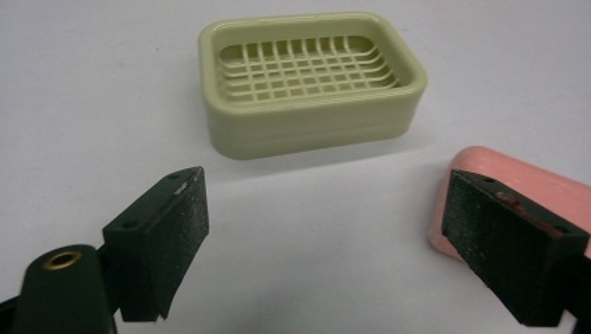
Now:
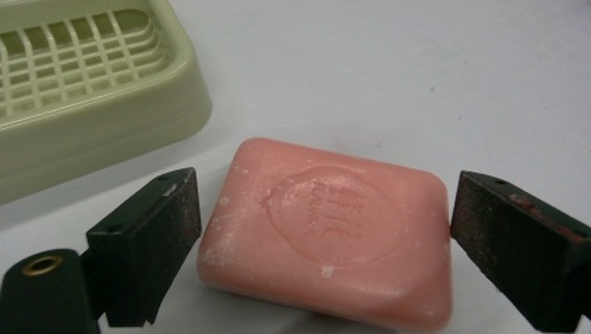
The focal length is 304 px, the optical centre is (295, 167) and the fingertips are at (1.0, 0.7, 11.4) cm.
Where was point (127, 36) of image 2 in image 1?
[356, 55]
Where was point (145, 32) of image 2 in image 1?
[370, 54]
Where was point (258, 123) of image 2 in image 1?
[449, 138]
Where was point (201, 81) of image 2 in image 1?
[419, 99]
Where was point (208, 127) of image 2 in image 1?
[409, 133]
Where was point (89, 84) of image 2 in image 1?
[337, 85]
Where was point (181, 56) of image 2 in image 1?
[417, 81]
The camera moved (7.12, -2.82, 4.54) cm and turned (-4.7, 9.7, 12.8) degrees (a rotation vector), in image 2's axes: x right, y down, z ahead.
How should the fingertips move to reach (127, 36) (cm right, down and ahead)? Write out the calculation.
Match in image 1: (356, 55)
Lens distortion: small
With the camera's turn undone = (356, 55) rotated by (4.7, -9.7, -12.8) degrees = (276, 22)
Shift in x = 276 - 127 = 149 px
Pixels from centre = 276 - 295 = -19 px
Depth = (focal length × move right - pixels from centre × move ahead) / shift = (304 × 7.12 - (-19) × 4.54) / 149 = (2164.48 - (-86.26)) / 149 = 2250.74 / 149 = 15.1 cm
Right of the camera ≈ -8.5 cm
Down from the camera ≈ -6.6 cm
From the fingertips = (right, down, depth) - fingertips = (-8.5, -6.6, 15.1) - (1.0, 0.7, 11.4) = (-9.5, -7.3, 3.7) cm
Would the fingertips close on that exact spot? no
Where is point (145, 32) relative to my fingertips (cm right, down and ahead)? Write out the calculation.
Match in image 1: (370, 54)
Lens distortion: small
With the camera's turn undone = (370, 54) rotated by (4.7, -9.7, -12.8) degrees = (289, 19)
Shift in x = 289 - 145 = 144 px
Pixels from centre = 289 - 295 = -6 px
Depth = (focal length × move right - pixels from centre × move ahead) / shift = (304 × 7.12 - (-6) × 4.54) / 144 = (2164.48 - (-27.24)) / 144 = 2191.72 / 144 = 15.2 cm
Right of the camera = (x - centre x) × depth / focal length = (145 - 295) × 15.2 / 304 = -7.5 cm
Down from the camera = (y - centre y) × depth / focal length = (32 - 167) × 15.2 / 304 = -6.8 cm
From the fingertips = (right, down, depth) - fingertips = (-7.5, -6.8, 15.2) - (1.0, 0.7, 11.4) = (-8.5, -7.5, 3.8) cm
Would the fingertips close on that exact spot? no
